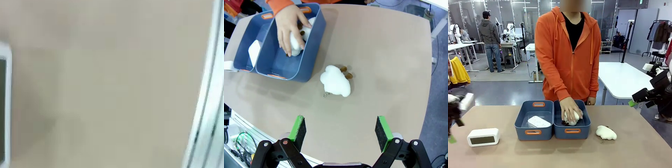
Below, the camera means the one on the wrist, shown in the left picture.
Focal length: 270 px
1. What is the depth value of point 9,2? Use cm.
28.3 centimetres
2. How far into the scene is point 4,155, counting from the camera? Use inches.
10.4 inches
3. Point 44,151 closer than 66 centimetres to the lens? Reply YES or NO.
YES
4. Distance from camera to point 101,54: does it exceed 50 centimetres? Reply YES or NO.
NO
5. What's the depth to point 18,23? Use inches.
11.2 inches
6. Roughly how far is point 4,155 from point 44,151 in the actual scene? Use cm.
4.8 centimetres
